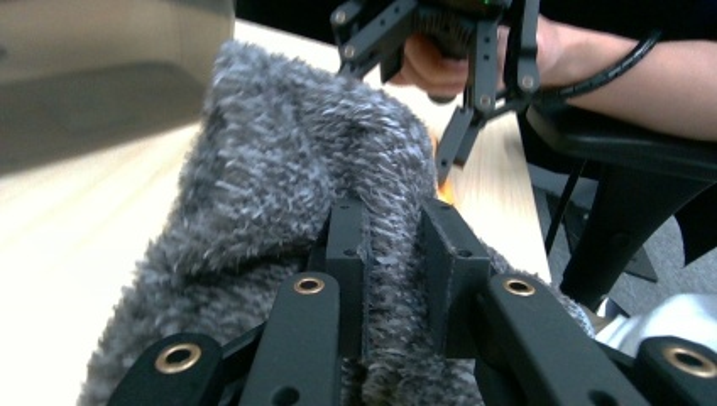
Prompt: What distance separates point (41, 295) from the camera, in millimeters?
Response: 183 mm

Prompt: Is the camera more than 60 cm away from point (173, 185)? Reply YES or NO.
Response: NO

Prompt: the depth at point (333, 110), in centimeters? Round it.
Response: 9 cm

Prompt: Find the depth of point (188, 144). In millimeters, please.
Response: 290 mm

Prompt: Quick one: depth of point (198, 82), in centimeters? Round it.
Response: 29 cm

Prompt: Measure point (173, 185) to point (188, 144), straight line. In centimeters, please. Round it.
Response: 5 cm

